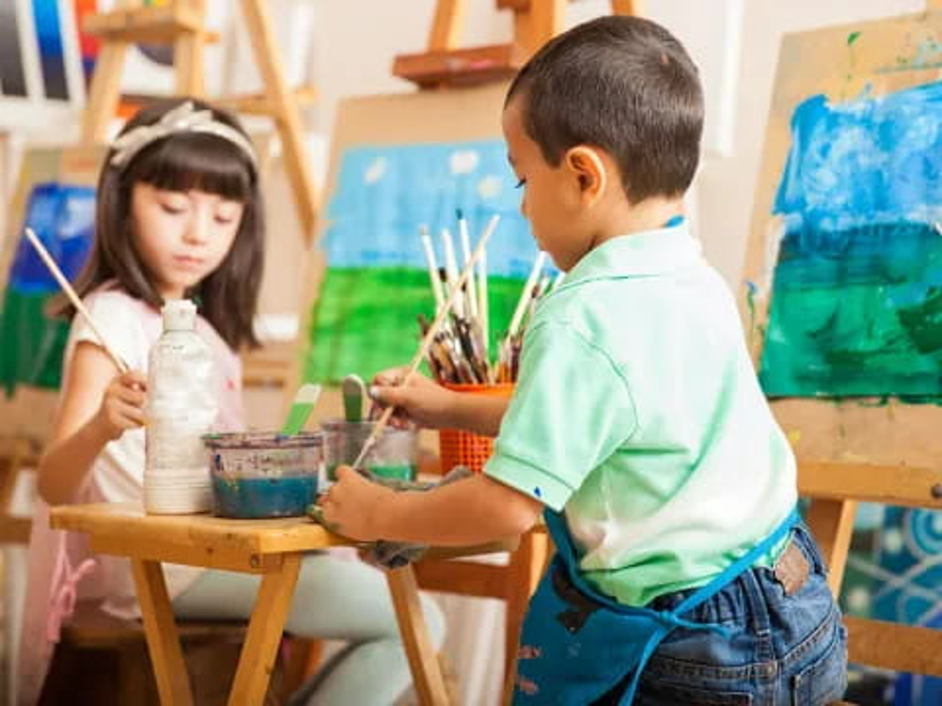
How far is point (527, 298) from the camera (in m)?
1.685
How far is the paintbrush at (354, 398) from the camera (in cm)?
147.6
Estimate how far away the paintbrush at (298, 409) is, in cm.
137.8
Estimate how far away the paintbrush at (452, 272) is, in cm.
168.8
